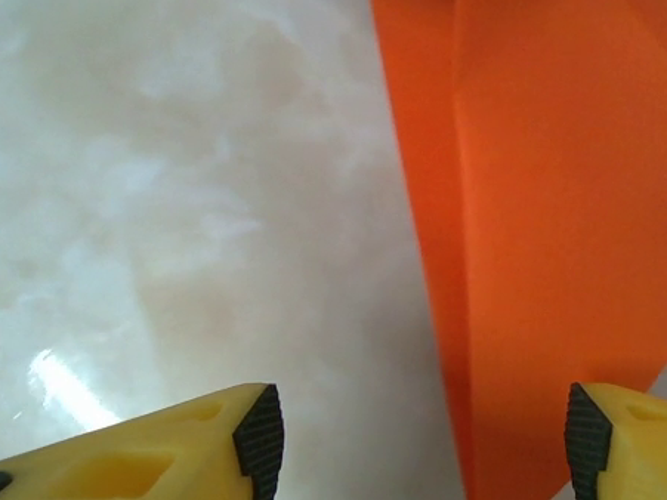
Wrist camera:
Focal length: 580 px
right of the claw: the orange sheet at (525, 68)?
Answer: yes
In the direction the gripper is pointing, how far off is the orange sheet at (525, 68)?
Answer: 0.031 meters
